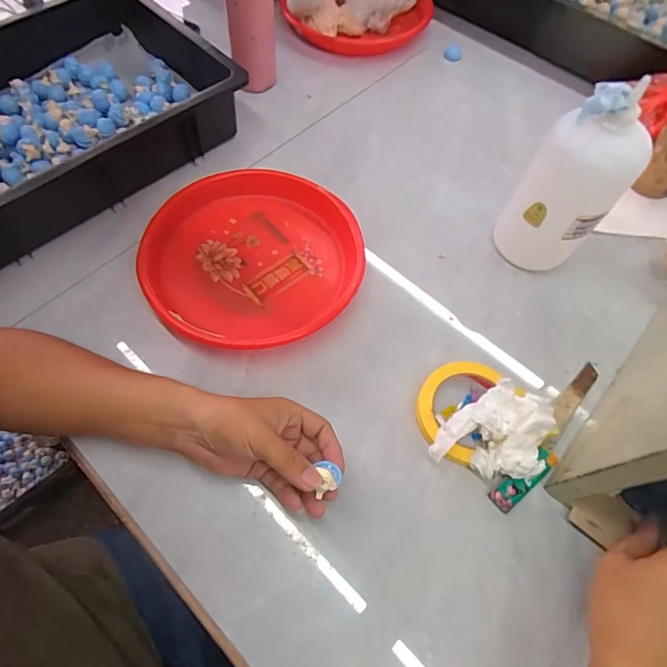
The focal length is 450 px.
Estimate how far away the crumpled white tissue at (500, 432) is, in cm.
43.8
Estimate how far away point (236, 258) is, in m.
0.518
